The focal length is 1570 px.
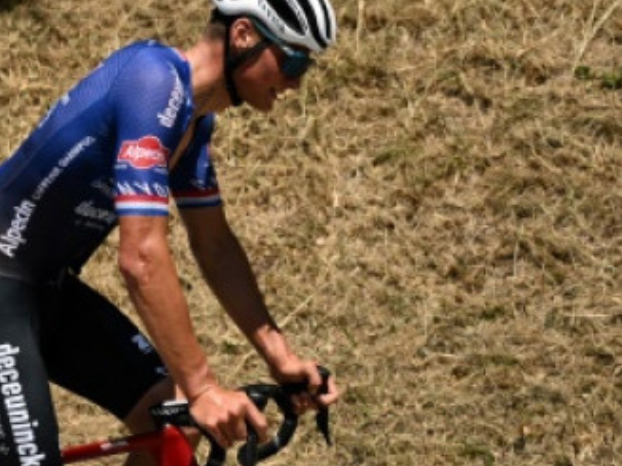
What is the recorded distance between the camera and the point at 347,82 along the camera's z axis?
29.2ft

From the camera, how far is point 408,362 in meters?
7.48

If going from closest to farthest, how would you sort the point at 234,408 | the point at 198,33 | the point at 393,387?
1. the point at 234,408
2. the point at 393,387
3. the point at 198,33

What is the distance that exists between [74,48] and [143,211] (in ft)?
18.6

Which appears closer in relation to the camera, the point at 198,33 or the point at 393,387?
the point at 393,387

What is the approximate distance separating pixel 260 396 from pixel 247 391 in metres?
0.06

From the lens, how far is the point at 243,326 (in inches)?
191

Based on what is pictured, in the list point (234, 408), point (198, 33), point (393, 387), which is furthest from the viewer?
point (198, 33)

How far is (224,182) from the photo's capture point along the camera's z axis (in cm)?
869

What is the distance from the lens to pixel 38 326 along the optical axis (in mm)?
4714

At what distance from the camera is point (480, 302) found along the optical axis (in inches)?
301

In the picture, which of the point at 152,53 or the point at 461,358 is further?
the point at 461,358

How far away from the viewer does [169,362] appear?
4.36 meters

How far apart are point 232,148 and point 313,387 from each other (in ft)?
14.2

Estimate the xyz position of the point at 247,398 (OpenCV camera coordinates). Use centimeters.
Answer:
(-18, 46, 439)

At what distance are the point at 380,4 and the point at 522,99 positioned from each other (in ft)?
3.82

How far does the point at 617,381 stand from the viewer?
706 cm

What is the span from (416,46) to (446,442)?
2702 mm

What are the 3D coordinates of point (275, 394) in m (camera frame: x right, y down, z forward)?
(-0.10, 0.47, 4.63)

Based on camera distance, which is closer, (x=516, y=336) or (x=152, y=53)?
(x=152, y=53)

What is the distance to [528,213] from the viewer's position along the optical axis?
796 centimetres

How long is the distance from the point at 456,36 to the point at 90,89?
4.60 meters

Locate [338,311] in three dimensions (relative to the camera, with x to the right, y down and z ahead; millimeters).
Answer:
(130, 386, 7842)
